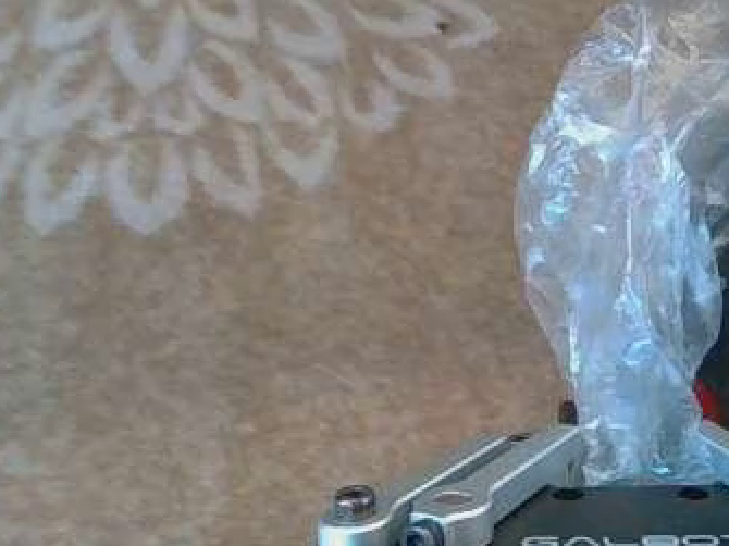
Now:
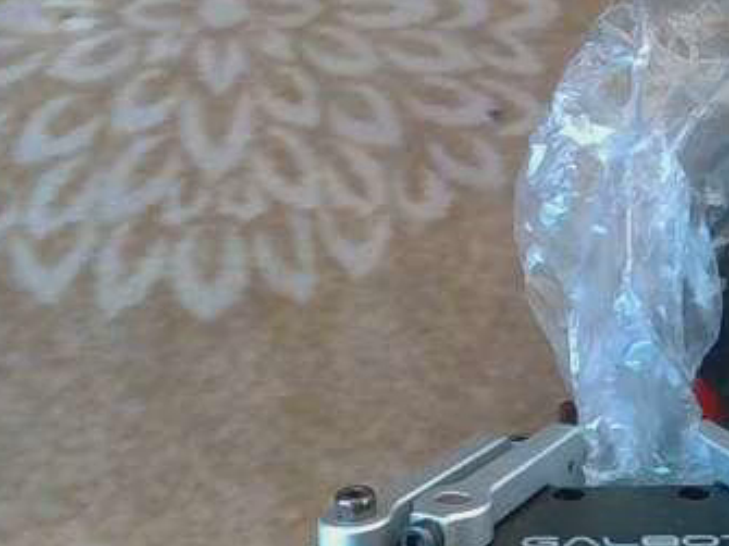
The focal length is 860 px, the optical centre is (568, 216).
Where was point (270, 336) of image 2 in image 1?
[216, 250]
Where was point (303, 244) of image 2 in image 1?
[246, 158]
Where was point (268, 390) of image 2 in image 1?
[216, 304]
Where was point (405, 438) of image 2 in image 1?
[363, 348]
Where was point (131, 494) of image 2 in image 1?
[73, 414]
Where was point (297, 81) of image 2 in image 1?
out of view
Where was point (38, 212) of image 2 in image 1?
out of view
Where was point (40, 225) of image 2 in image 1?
out of view
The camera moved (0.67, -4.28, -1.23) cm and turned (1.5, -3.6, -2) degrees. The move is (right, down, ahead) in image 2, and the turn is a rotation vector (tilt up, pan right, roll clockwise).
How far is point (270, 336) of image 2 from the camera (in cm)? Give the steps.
In image 1: (216, 250)
Lens distortion: small
With the camera's turn undone = (216, 250) rotated by (-1.5, 3.6, 2) degrees = (276, 260)
Disparity in y = 260 - 336 = -76 px
Pixels from centre = 260 - 216 = 44 px
Depth = (focal length * move down - pixels from centre * move ahead) / disparity = (860 * (-4.28) - 44 * (-1.23)) / (-76) = (-3680.8 - (-54.12)) / (-76) = -3626.68 / (-76) = 47.7 cm
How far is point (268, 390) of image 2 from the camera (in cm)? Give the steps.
In image 1: (216, 304)
Lens distortion: small
With the camera's turn undone = (216, 304) rotated by (-1.5, 3.6, 2) degrees = (274, 313)
Disparity in y = 313 - 390 = -77 px
Pixels from centre = 313 - 216 = 97 px
Depth = (focal length * move down - pixels from centre * move ahead) / disparity = (860 * (-4.28) - 97 * (-1.23)) / (-77) = (-3680.8 - (-119.31)) / (-77) = -3561.49 / (-77) = 46.3 cm
